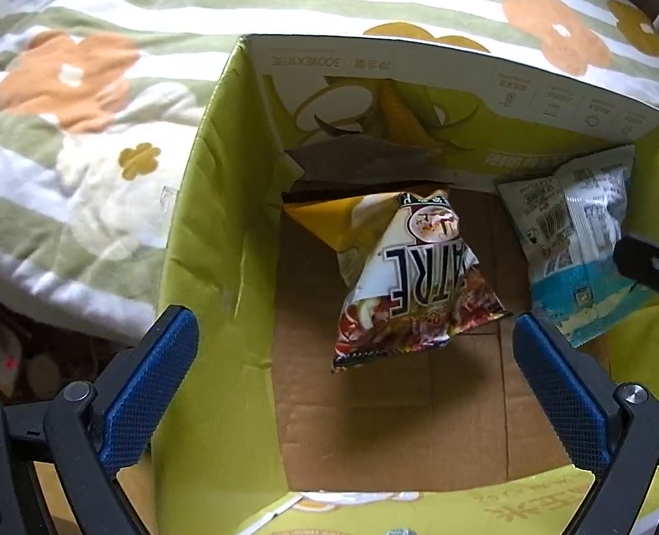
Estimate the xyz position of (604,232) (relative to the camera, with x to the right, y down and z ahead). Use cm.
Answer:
(16.7, -1.5, 19.5)

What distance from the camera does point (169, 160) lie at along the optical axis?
47.9 centimetres

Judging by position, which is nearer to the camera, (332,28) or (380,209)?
(380,209)

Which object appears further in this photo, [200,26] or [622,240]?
[200,26]

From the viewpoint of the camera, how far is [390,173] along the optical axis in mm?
273

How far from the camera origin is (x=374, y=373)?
0.239 metres

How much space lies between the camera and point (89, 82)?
0.490 m

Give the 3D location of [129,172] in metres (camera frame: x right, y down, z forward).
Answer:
(-0.272, -0.118, 0.466)

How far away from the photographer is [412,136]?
0.785ft

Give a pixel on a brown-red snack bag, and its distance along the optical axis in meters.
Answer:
(414, 282), 0.186 meters

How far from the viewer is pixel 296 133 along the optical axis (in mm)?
242

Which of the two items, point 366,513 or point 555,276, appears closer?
point 366,513

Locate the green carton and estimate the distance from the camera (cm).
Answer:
(211, 257), 16.7 cm

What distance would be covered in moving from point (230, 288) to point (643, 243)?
18.9cm

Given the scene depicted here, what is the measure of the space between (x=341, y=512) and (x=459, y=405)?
0.339 ft

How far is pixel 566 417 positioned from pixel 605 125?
0.226 meters

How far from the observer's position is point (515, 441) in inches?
8.82

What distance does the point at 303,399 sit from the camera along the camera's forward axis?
0.229 m

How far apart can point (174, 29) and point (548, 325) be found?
0.729 meters
